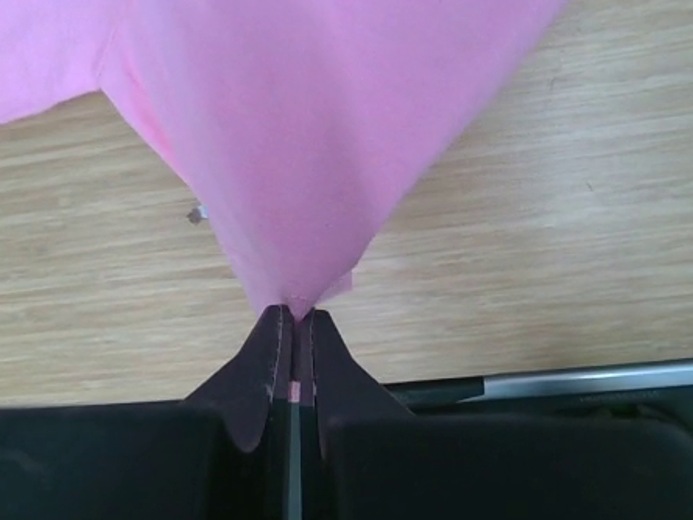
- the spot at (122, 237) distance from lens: 11 in
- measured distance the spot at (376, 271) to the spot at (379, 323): 1 in
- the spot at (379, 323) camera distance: 11 in
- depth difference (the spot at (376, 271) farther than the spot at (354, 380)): 7 in
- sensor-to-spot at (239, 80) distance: 10 in
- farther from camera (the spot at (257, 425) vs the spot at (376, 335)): the spot at (376, 335)
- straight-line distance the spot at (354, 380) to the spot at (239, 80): 7 in
